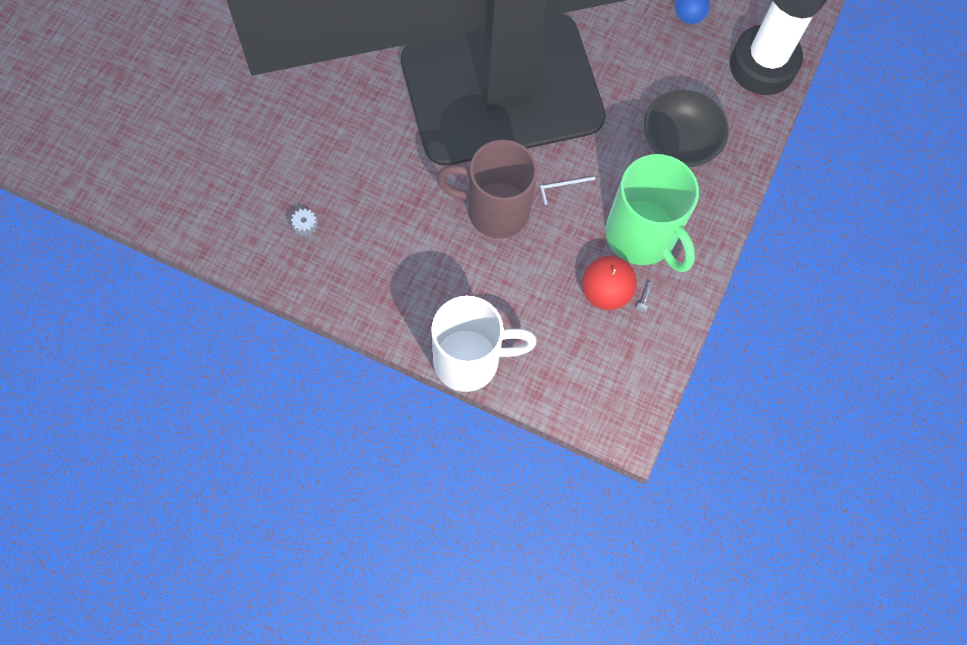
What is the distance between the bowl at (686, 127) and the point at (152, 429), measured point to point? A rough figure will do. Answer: 1.1 meters
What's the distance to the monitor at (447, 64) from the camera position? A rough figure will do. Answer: 1.2 meters
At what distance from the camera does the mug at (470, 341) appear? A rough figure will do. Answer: 1.1 meters
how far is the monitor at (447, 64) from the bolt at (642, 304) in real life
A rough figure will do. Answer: 0.4 meters
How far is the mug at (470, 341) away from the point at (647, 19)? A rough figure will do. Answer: 0.5 meters
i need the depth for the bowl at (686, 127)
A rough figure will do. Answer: 1.2 meters
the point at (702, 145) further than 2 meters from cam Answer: no
